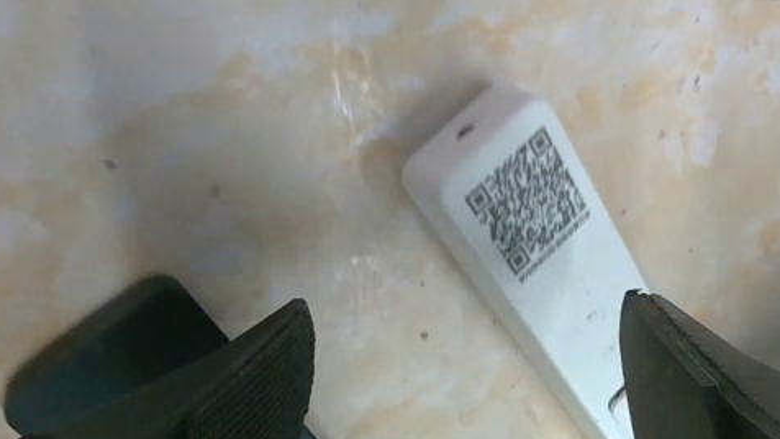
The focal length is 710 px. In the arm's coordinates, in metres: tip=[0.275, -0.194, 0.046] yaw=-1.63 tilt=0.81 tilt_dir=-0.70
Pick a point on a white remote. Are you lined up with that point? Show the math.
White remote: at (497, 181)
Spot straight below the gripper: (405, 270)
Gap right in the picture ≈ 0.012 m
Gap up in the picture ≈ 0.026 m
Picture right, in the arm's axes = (cos(yaw), sin(yaw)) = (cos(-1.63), sin(-1.63)) = (-0.059, -0.998)
Picture up, in the arm's axes = (-sin(yaw), cos(yaw)) = (0.998, -0.059)
Move = gap right · picture right + gap up · picture up = 0.012 · (-0.059, -0.998) + 0.026 · (0.998, -0.059) = (0.025, -0.014) m
Target = tip + move = (0.275, -0.194) + (0.025, -0.014) = (0.300, -0.208) m
Length of the move = √(0.025² + (-0.014)²) = 0.029 m
Lined up (within 0.02 m)? 0.029 ≥ 0.02, so no
